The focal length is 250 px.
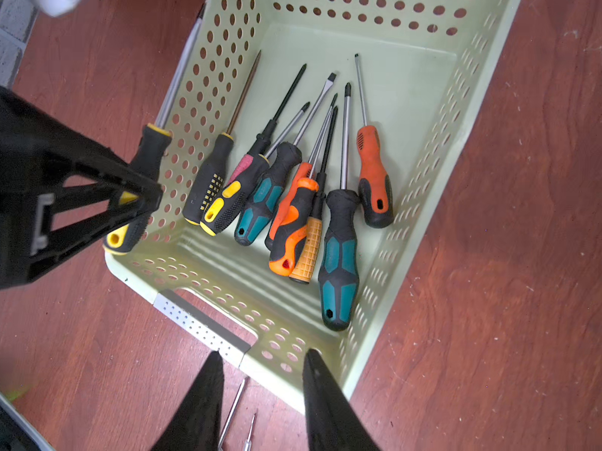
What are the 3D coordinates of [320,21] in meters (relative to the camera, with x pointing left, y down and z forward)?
(-0.018, -0.191, 0.257)

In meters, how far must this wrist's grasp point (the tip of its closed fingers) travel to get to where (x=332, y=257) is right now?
0.126

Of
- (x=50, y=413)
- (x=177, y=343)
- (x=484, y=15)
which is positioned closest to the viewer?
(x=484, y=15)

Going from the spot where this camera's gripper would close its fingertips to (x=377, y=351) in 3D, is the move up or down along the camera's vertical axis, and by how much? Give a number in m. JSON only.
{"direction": "down", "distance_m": 0.051}

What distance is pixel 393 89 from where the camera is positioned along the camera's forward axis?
0.808 feet

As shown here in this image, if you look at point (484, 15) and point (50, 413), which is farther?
point (50, 413)

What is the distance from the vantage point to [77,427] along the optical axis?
0.273 metres

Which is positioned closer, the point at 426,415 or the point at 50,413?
the point at 426,415

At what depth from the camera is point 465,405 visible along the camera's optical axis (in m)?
0.214

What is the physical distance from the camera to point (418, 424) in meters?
0.218

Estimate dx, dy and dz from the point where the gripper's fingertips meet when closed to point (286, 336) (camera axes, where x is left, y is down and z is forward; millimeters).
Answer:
(1, 36, 114)

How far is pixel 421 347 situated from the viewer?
22.3 cm

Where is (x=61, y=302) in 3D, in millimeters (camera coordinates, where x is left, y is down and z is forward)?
(318, 96, 296)

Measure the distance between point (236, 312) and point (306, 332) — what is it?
67 mm

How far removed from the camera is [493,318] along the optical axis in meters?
0.217

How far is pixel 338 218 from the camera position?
222 mm

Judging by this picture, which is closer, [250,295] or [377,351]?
[377,351]

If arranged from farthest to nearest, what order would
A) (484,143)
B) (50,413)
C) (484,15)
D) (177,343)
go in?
(50,413) > (177,343) > (484,143) > (484,15)

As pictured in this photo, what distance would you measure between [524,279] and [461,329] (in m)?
0.057

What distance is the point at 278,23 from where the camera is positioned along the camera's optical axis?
0.899 feet

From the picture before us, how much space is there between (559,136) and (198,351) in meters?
0.359

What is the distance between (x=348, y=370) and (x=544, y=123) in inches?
9.20

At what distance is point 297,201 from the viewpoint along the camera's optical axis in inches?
8.65

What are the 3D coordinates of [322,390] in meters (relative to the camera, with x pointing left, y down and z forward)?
(-0.006, 0.044, 0.075)

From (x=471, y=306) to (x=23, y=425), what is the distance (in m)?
0.532

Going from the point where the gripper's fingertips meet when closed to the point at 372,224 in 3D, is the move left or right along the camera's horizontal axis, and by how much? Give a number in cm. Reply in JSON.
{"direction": "right", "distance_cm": 7.0}

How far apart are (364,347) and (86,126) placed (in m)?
0.429
